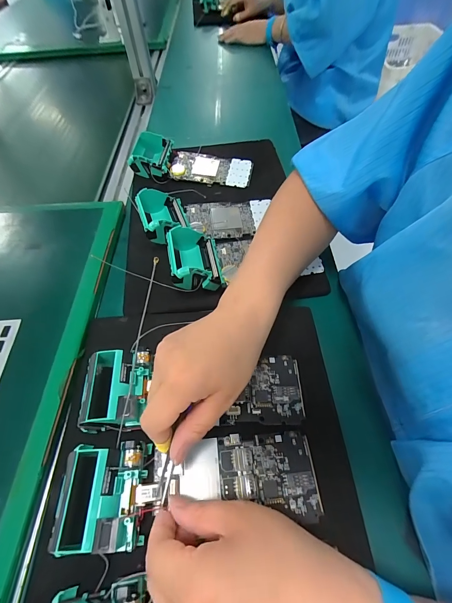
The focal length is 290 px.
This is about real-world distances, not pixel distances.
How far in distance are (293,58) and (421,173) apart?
84.3 cm

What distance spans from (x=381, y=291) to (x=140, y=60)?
68.8cm

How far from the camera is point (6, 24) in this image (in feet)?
4.723

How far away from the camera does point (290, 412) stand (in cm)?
26.3

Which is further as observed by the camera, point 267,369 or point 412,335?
point 267,369

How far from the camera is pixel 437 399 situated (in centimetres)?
20.2

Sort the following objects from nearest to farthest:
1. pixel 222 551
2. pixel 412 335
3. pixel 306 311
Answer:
1. pixel 222 551
2. pixel 412 335
3. pixel 306 311

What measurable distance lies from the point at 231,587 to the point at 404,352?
18.9cm

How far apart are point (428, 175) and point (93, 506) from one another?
1.114ft

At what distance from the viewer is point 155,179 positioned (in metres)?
0.463

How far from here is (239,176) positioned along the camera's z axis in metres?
0.462

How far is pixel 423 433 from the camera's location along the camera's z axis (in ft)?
0.726

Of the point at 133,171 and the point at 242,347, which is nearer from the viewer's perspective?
the point at 242,347

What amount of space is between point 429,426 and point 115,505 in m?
0.237

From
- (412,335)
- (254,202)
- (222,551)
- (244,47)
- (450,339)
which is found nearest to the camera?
(222,551)

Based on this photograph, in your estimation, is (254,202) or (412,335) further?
(254,202)

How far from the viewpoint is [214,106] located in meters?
0.832

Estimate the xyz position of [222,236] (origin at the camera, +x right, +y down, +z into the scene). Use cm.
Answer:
(-0.5, -8.9, 39.3)

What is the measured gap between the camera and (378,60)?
770 millimetres

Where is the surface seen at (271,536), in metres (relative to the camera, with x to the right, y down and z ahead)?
(0.026, 0.136, 0.167)

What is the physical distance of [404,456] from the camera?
237 millimetres

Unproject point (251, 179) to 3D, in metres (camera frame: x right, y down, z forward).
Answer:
(0.040, -0.194, 0.460)

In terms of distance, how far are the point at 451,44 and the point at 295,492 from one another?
0.328 metres
